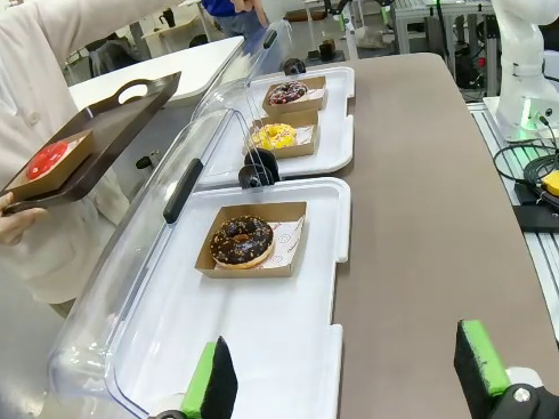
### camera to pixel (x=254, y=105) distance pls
0.97 metres

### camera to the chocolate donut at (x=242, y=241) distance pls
0.58 metres

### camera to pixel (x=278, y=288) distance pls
0.53 metres

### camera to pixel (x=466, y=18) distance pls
2.55 metres

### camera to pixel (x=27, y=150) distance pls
0.62 metres

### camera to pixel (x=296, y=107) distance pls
0.89 metres

